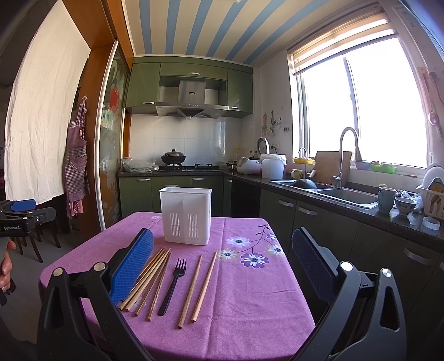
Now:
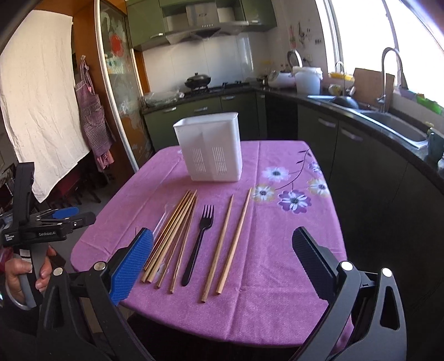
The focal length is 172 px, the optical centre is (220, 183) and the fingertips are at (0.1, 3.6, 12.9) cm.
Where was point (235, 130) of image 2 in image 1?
[208, 203]
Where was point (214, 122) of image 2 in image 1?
[193, 194]
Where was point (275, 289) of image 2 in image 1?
[243, 318]
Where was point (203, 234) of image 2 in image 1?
[177, 280]
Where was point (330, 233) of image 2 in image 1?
[286, 281]
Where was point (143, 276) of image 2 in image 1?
[121, 305]
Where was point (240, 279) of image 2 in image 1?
[211, 312]
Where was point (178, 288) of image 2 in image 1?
[155, 317]
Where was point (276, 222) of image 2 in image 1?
[239, 274]
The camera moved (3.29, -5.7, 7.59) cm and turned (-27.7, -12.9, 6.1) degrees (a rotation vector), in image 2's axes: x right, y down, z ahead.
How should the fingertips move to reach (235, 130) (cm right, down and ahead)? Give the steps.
In image 1: (208, 203)
Lens distortion: too large to triangulate
Depth by eye ~ 34.3 cm
Right of the camera ~ 3.1 cm
Down from the camera ~ -11.0 cm
Offset = (right, down, depth) - fingertips = (3.1, -11.0, 34.3) - (0.1, 3.6, 12.9) = (3.0, -14.6, 21.4) cm
Between the fingers? no
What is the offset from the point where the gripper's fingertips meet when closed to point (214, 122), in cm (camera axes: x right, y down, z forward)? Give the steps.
In image 1: (193, 194)
Lens distortion: too large to triangulate
Depth by eye ~ 33.4 cm
Right of the camera ~ -1.2 cm
Down from the camera ~ -12.3 cm
Offset = (right, down, depth) - fingertips = (-1.2, -12.3, 33.4) - (0.1, 3.6, 12.9) = (-1.3, -15.9, 20.5) cm
Between the fingers? no
